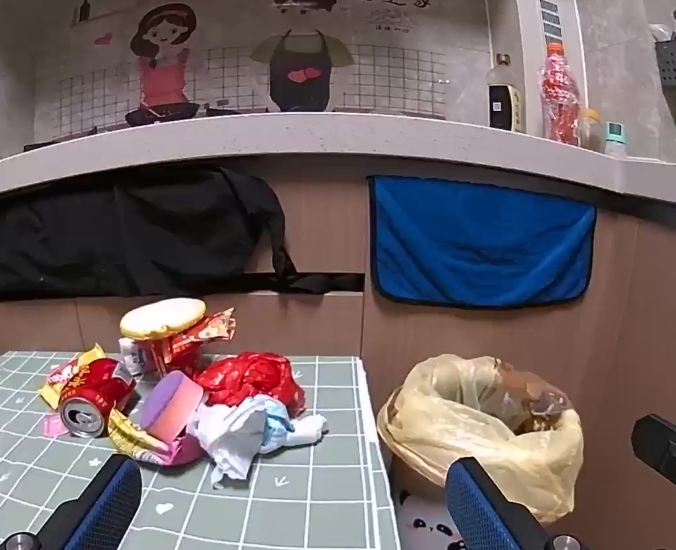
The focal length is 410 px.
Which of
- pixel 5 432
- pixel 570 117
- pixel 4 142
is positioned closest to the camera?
pixel 5 432

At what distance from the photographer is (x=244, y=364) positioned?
0.408 metres

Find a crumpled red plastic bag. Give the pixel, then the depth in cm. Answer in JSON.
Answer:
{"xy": [253, 380], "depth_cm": 40.1}

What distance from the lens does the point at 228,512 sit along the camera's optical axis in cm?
28.0

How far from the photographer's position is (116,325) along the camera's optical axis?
1.808 feet

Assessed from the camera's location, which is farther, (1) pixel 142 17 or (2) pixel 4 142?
(1) pixel 142 17

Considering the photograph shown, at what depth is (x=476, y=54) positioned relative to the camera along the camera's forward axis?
1.014 meters

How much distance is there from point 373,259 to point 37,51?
4.247 ft

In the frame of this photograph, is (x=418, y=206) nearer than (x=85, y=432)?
No

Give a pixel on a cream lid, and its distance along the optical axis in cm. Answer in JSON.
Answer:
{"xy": [162, 320], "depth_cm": 43.1}

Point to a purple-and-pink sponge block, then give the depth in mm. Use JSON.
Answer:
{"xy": [170, 408], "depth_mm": 325}

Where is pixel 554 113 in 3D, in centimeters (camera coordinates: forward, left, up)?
(73.9, -46.9, 36.5)

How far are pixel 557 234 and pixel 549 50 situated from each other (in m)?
0.516

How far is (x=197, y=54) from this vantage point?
975 mm

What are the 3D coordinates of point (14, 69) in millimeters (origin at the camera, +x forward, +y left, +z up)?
(812, 923, 684)

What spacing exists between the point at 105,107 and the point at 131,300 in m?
0.796

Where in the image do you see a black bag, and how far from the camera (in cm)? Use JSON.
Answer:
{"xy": [108, 243], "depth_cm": 50.2}

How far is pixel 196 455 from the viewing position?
0.324m

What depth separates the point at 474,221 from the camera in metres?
0.533

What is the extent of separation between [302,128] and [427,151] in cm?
15.8

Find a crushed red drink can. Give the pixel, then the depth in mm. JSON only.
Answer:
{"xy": [91, 402], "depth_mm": 344}

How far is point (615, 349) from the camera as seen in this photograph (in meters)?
0.540

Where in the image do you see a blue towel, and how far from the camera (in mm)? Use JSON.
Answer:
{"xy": [479, 243], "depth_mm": 539}
